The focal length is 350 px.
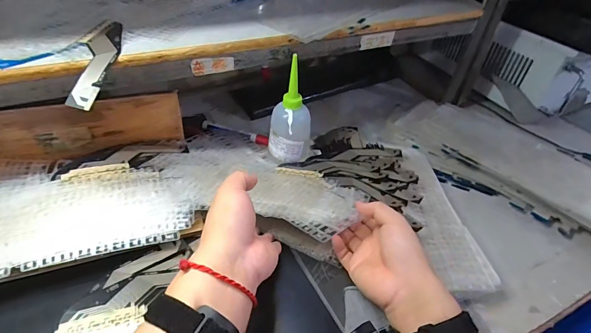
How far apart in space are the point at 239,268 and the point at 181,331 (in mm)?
64

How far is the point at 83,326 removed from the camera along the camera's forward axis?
32.0 cm

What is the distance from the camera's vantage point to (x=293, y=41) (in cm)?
45.0

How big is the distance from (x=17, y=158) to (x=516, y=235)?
0.692 metres

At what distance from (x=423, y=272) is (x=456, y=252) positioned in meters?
0.114

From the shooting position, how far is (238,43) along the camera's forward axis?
42.7 cm

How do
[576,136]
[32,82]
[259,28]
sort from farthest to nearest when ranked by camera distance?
1. [576,136]
2. [259,28]
3. [32,82]

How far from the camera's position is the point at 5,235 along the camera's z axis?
36.8 cm

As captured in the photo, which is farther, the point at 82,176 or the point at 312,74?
the point at 312,74

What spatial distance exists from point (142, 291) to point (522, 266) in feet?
1.556

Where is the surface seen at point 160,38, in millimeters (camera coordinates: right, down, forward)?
(-156, -148, 408)

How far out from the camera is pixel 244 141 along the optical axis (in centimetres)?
58.5

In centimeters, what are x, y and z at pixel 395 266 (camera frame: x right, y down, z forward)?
(10.0, 9.9, 34.9)

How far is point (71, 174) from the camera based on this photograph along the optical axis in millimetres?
419

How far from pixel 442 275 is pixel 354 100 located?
0.434m

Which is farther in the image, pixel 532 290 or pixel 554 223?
pixel 554 223

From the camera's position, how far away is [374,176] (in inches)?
19.49

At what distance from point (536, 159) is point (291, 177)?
0.424m

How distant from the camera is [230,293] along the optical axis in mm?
264

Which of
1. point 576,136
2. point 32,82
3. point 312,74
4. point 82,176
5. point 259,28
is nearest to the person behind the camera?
point 32,82

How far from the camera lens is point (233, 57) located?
43.4 centimetres

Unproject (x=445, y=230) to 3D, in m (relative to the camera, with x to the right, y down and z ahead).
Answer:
(0.194, 0.083, 0.456)

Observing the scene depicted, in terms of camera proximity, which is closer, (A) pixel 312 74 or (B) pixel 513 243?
(B) pixel 513 243
